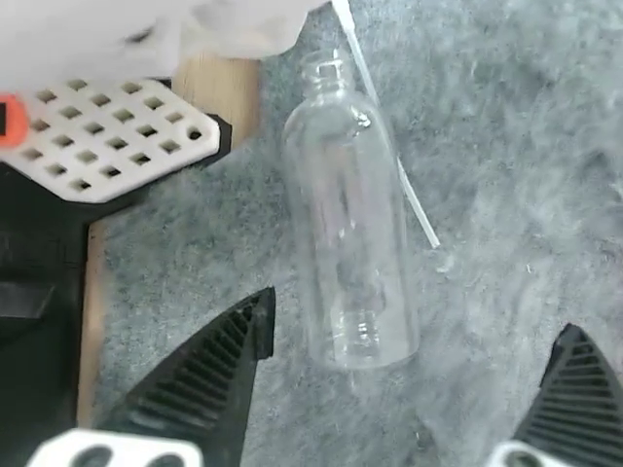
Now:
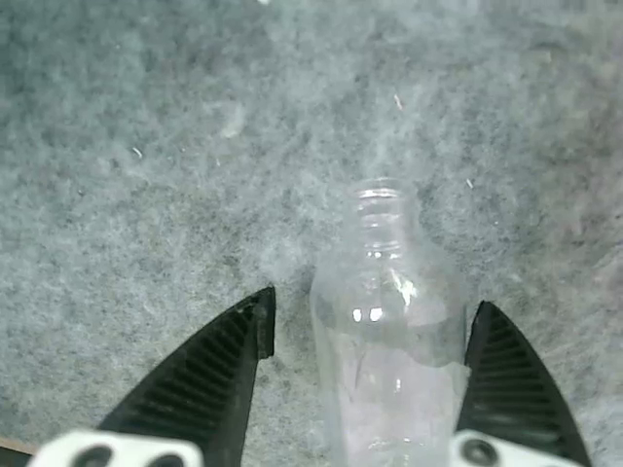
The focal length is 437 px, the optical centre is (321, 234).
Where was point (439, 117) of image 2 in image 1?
[559, 286]
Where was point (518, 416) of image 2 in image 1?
on the gripper
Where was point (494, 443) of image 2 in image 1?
on the gripper
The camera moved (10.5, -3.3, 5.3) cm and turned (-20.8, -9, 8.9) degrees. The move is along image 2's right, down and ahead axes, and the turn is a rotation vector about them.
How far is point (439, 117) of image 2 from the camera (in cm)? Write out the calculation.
Same point in image 1: (559, 286)
Lens distortion: small
With the camera's turn undone = (559, 286) rotated by (20.8, 9, -8.9) degrees = (663, 72)
Disparity in x = 663 - 439 = 224 px
Pixels from centre = 663 - 321 = 342 px
Depth = (focal length * move right - pixels from centre * move ahead) / disparity = (437 * 10.5 - 342 * 5.3) / 224 = (4588.5 - 1812.6) / 224 = 2775.9 / 224 = 12.4 cm
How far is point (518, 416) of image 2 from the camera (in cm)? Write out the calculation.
Same point in image 1: it moves with the camera, so can't triangulate
Estimated depth ≈ 8.3 cm
